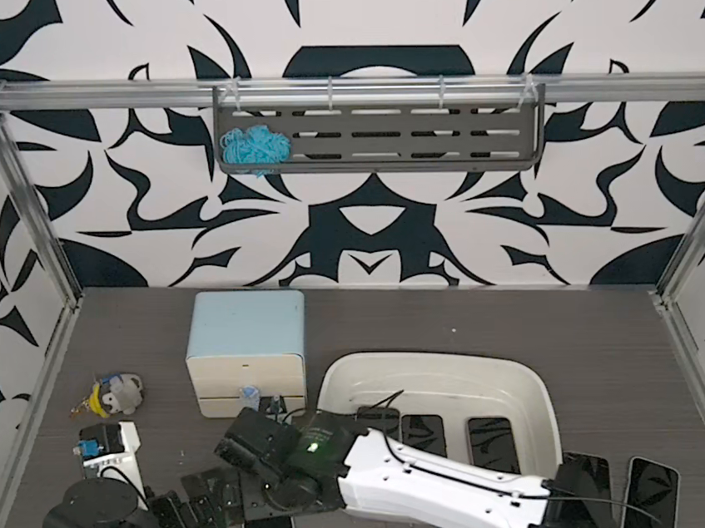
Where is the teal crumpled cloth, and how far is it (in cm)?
(257, 147), 92.2 cm
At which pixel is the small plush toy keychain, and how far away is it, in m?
(118, 395), 1.014 m
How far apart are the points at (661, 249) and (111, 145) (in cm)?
99.9
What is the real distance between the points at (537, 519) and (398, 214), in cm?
74.2
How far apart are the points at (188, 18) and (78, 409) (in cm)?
61.9
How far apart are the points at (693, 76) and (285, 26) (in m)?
0.607
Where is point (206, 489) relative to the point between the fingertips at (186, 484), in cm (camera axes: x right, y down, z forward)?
4.2, -1.4, -9.3
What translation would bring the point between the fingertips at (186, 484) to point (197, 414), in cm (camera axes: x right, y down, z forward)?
-5.9, -4.6, 32.3
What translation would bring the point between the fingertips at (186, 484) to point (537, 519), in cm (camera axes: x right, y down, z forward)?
32.8, -1.2, -19.3
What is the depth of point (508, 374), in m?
1.019
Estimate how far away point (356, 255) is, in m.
1.209
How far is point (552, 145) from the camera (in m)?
1.035
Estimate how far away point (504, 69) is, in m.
0.939
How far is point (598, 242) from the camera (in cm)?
118.4
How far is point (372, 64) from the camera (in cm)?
93.3
